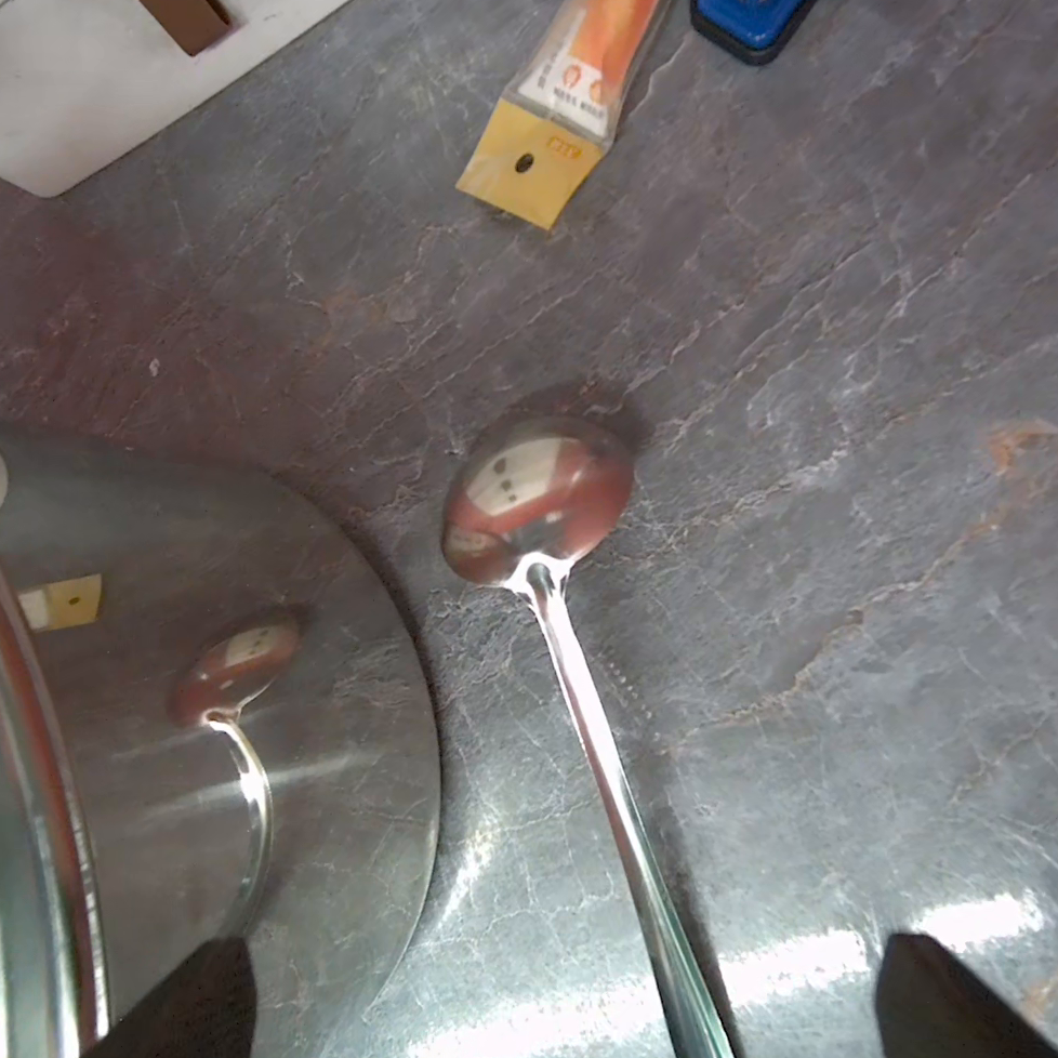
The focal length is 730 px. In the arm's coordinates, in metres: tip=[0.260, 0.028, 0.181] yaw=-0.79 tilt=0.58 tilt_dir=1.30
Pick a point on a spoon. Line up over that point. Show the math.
Spoon: at (608, 764)
Going straight down, the gripper lands at: (708, 739)
Offset right in the picture ≈ -0.034 m
Offset up in the picture ≈ -0.009 m
Picture right, in the arm's axes = (cos(yaw), sin(yaw)) = (cos(-0.79), sin(-0.79)) = (0.704, -0.710)
Picture up, in the arm's axes = (-sin(yaw), cos(yaw)) = (0.710, 0.704)
Move = offset right × picture right + offset up × picture up = -0.034 × (0.704, -0.710) + (-0.009) × (0.710, 0.704) = (-0.030, 0.018) m
Target = tip + move = (0.260, 0.028) + (-0.030, 0.018) = (0.230, 0.046) m
Distance to move = √((-0.030)² + 0.018²) = 0.035 m
Lined up already (within 0.02 m)? 0.035 ≥ 0.02, so no
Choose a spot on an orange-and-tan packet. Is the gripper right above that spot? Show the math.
Orange-and-tan packet: at (573, 100)
Going straight down, the gripper lands at: (708, 739)
Offset right in the picture ≈ -0.046 m
Offset up in the picture ≈ 0.213 m
Picture right, in the arm's axes = (cos(yaw), sin(yaw)) = (cos(-0.79), sin(-0.79)) = (0.704, -0.710)
Picture up, in the arm's axes = (-sin(yaw), cos(yaw)) = (0.710, 0.704)
Move = offset right × picture right + offset up × picture up = -0.046 × (0.704, -0.710) + 0.213 × (0.710, 0.704) = (0.119, 0.183) m
Target = tip + move = (0.260, 0.028) + (0.119, 0.183) = (0.379, 0.211) m
Distance to move = √(0.119² + 0.183²) = 0.218 m
Lined up (within 0.02 m)? 0.218 ≥ 0.02, so no
